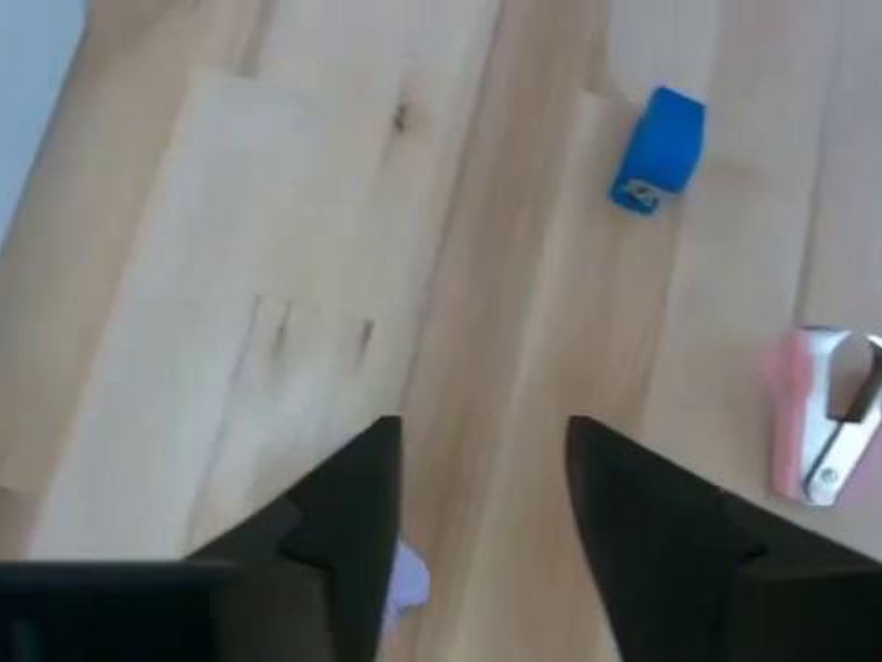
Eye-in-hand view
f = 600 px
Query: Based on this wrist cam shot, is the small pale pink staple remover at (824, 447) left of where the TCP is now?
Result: No
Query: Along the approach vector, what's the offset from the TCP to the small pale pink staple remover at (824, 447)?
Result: 0.062 meters
